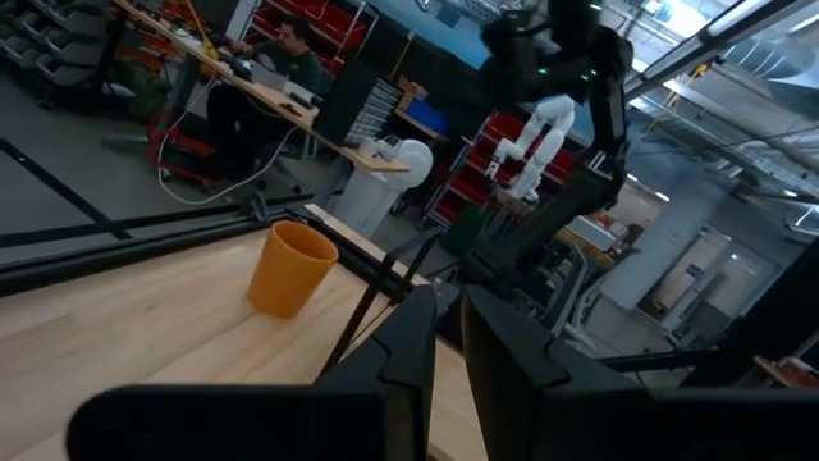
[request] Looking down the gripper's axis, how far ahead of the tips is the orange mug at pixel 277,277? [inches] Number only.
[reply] 13.7
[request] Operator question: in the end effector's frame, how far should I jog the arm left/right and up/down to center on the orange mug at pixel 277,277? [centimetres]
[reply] 17.2 to the left, then 16.0 down
